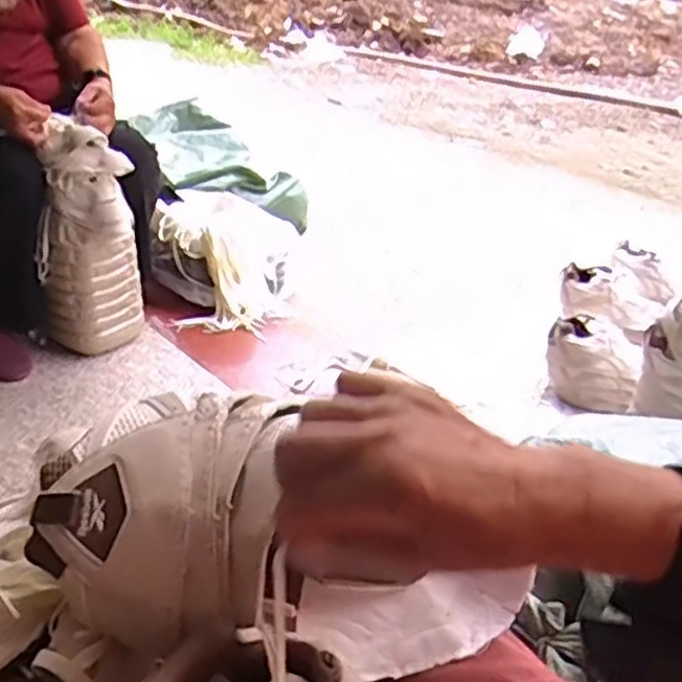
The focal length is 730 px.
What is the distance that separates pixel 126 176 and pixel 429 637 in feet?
3.93

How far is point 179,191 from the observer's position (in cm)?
201.0

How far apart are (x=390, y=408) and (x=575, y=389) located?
1308 mm

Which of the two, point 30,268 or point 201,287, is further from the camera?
point 201,287

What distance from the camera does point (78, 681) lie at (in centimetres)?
35.7

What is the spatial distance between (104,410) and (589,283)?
1.11 m

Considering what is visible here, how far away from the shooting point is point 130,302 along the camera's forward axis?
1.54 m

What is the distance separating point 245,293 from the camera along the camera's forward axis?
1.69 metres

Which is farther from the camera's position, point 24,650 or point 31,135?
point 31,135

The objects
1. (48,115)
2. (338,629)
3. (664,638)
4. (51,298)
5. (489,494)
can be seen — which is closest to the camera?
(489,494)

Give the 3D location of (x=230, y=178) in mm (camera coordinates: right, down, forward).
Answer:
(-310, -457, 2037)

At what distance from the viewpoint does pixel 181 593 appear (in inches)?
13.88

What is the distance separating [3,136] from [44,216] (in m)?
0.16

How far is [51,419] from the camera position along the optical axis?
4.367 feet

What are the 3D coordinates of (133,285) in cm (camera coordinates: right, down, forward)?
(-43.8, -11.8, 152.9)

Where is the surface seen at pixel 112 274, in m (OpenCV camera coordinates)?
(-0.466, -0.135, 1.477)

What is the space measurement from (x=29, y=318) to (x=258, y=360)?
50.0 centimetres

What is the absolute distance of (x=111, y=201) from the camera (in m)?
1.37

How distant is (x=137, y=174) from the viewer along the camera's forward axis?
58.39 inches

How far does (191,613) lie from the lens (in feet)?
1.17

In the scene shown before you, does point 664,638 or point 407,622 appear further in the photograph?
point 407,622

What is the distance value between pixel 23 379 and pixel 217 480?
1.21 meters

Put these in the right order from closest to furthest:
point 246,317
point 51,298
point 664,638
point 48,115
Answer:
1. point 664,638
2. point 48,115
3. point 51,298
4. point 246,317
